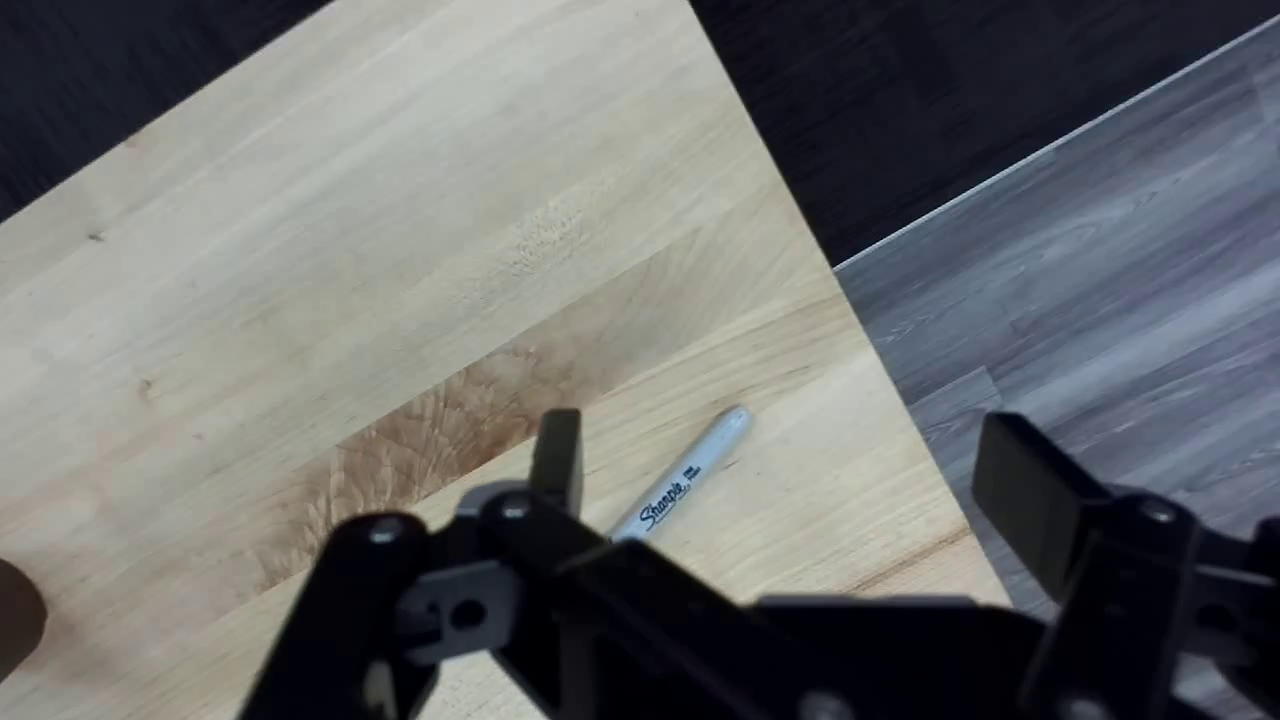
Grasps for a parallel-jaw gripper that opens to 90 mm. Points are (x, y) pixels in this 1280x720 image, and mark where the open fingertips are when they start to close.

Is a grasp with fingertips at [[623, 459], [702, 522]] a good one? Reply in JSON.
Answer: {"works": true}

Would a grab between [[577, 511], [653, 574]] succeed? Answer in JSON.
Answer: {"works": false, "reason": "misses"}

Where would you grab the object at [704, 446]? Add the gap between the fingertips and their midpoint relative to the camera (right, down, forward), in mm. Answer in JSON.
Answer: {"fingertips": [[661, 440], [714, 492]], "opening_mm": 36, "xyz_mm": [20, 48, 338]}

